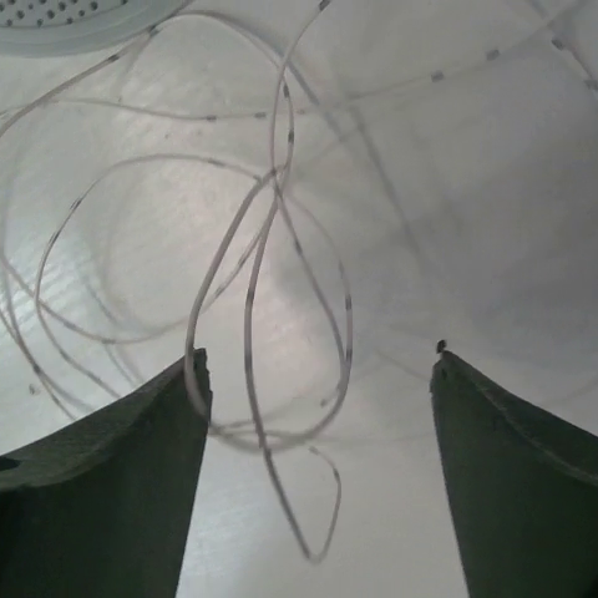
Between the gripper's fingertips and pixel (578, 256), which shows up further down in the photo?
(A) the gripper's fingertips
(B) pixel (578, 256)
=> (A)
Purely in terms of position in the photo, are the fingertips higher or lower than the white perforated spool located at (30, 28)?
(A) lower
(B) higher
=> (A)
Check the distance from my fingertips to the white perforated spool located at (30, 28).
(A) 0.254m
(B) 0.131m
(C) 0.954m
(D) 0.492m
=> (B)
